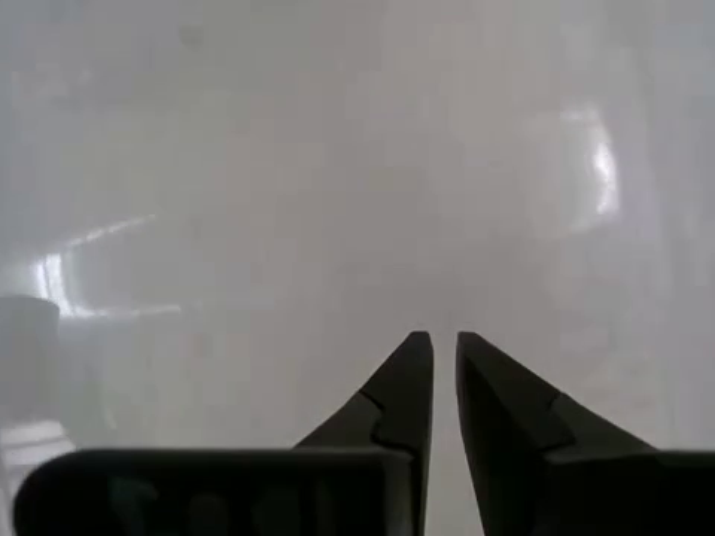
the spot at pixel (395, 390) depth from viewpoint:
0.075 m
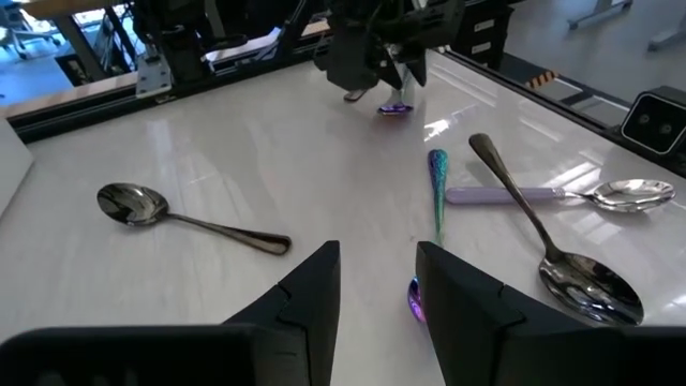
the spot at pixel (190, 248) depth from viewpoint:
0.302 m
